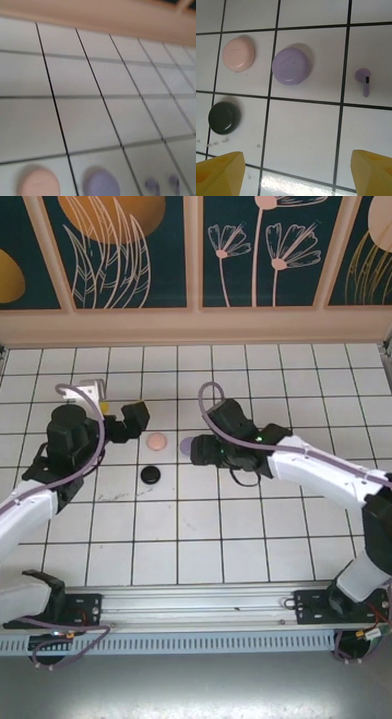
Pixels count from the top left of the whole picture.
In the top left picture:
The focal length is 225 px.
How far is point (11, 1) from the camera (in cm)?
48.1
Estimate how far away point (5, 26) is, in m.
0.450
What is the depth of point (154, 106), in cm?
47.6
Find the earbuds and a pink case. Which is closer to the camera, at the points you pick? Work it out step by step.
Earbuds: at (153, 185), depth ≈ 33.7 cm
Pink case: at (39, 187), depth ≈ 26.3 cm
Comparison: 26.3 < 33.7
Closer to the camera: pink case
